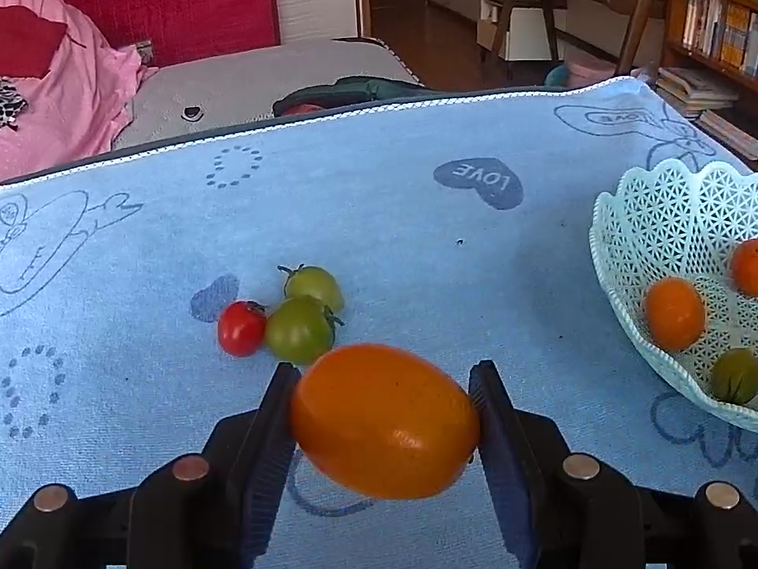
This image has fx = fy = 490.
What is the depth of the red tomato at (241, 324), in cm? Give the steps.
True span: about 3.0 cm
Opposite edges: (241, 300), (241, 357)
Span in pixels = 357 - 300 = 57 px
Distance from the camera = focal length * true span / span in pixels = 490 * 3.0 / 57 = 25.8 cm
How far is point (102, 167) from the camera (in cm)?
41.9
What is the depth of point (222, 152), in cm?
43.0
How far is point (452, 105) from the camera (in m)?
0.489
